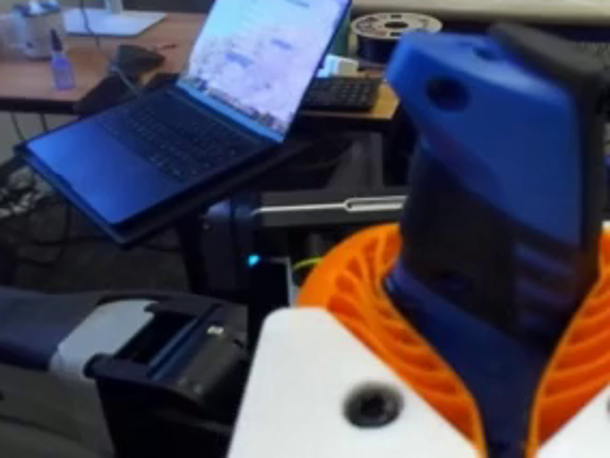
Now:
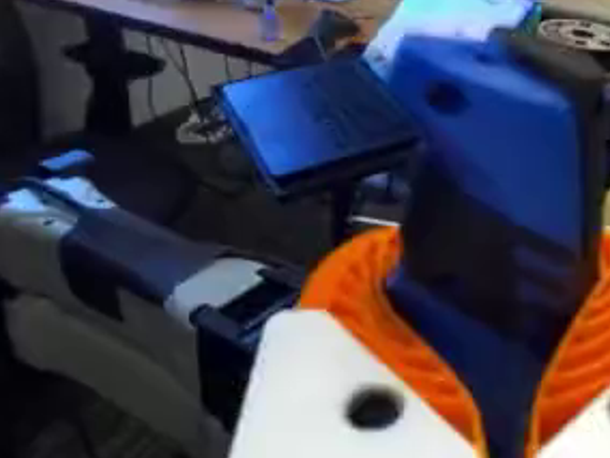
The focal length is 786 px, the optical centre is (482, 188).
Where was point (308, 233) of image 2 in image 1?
[150, 284]
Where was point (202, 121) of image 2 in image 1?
[1, 192]
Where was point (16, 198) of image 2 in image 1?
out of view
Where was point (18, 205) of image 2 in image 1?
out of view
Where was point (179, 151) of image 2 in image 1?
out of view
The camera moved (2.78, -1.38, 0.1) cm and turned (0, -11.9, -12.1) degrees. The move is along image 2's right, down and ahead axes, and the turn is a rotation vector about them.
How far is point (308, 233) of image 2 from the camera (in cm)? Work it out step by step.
Same point in image 1: (150, 284)
Lens distortion: small
Without the rotation = (150, 284) rotated by (0, 11.9, 12.1) degrees = (317, 227)
Shift in x = 317 - 308 = 9 px, too small to triangulate
Depth by eye: about 241.1 cm
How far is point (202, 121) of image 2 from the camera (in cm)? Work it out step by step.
Same point in image 1: (1, 192)
Lens distortion: small
Without the rotation = (1, 192) rotated by (0, 11.9, 12.1) degrees = (210, 116)
Shift in x = 210 - 202 = 8 px, too small to triangulate
Depth by eye: about 299.6 cm
